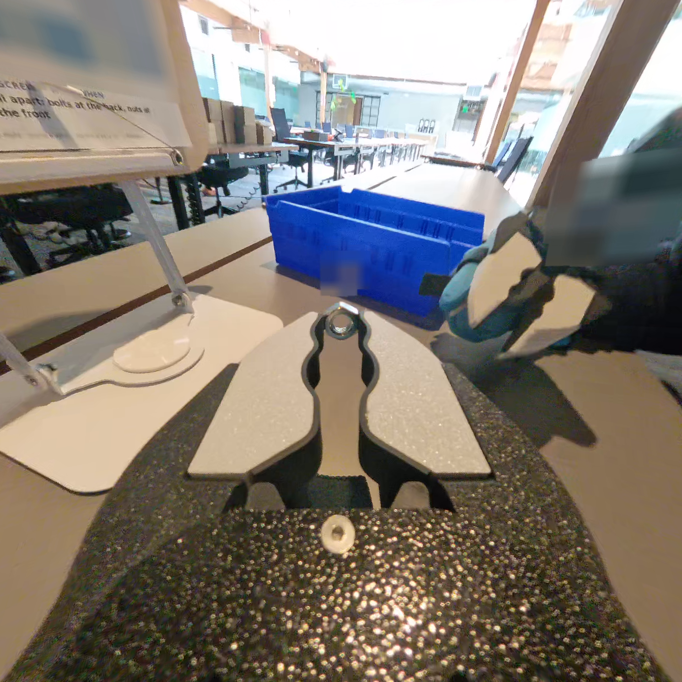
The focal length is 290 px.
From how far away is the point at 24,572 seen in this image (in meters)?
0.14

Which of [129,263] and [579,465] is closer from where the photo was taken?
[579,465]

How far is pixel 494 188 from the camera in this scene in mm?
1535

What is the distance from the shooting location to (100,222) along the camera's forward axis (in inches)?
68.20

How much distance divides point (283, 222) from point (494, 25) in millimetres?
6782

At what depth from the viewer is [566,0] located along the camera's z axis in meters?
3.94

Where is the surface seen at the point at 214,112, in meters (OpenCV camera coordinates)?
(-0.962, -1.738, 2.173)

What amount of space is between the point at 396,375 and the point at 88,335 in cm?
33.3

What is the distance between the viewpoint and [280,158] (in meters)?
2.75

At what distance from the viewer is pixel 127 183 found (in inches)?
10.34

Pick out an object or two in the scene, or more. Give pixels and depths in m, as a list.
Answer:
- blue plastic bin [369, 236]: 0.355 m
- grey table [609, 424]: 0.259 m
- silver hex nut [340, 328]: 0.140 m

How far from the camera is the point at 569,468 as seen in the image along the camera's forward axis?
0.22 metres

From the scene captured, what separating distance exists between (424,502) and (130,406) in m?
0.25

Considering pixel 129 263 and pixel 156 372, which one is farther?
pixel 129 263

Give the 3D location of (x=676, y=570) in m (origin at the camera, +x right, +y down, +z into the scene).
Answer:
(0.199, 0.137, 0.170)

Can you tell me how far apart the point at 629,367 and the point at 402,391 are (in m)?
0.40

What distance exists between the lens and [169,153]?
0.843ft

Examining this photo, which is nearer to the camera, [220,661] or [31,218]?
[220,661]
